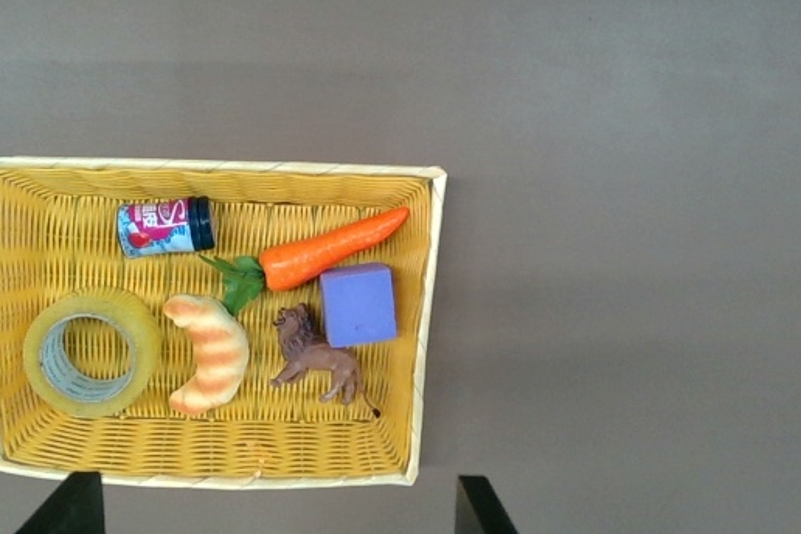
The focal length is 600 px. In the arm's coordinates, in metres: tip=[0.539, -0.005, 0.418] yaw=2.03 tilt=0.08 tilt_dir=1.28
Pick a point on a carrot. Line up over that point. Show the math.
Carrot: at (287, 264)
Spot straight below the gripper: (285, 268)
Offset right in the picture ≈ 0.003 m
Offset up in the picture ≈ 0.003 m
Picture right, in the arm's axes = (cos(yaw), sin(yaw)) = (cos(2.03), sin(2.03)) = (-0.443, 0.896)
Picture up, in the arm's axes = (-sin(yaw), cos(yaw)) = (-0.896, -0.443)
Move = offset right × picture right + offset up × picture up = 0.003 × (-0.443, 0.896) + 0.003 × (-0.896, -0.443) = (-0.004, 0.001) m
Goal = tip + move = (0.539, -0.005) + (-0.004, 0.001) = (0.535, -0.004) m
Length of the move = √((-0.004)² + 0.001²) = 0.004 m
Lined up to begin with (within 0.02 m)? 0.004 < 0.02, so yes
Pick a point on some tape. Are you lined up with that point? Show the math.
Tape: at (84, 396)
Spot straight below the gripper: (285, 268)
Offset right in the picture ≈ -0.184 m
Offset up in the picture ≈ -0.114 m
Picture right, in the arm's axes = (cos(yaw), sin(yaw)) = (cos(2.03), sin(2.03)) = (-0.443, 0.896)
Picture up, in the arm's axes = (-sin(yaw), cos(yaw)) = (-0.896, -0.443)
Move = offset right × picture right + offset up × picture up = -0.184 × (-0.443, 0.896) + (-0.114) × (-0.896, -0.443) = (0.184, -0.114) m
Goal = tip + move = (0.539, -0.005) + (0.184, -0.114) = (0.723, -0.119) m
Length of the move = √(0.184² + (-0.114)²) = 0.216 m
Lined up (within 0.02 m)? 0.216 ≥ 0.02, so no
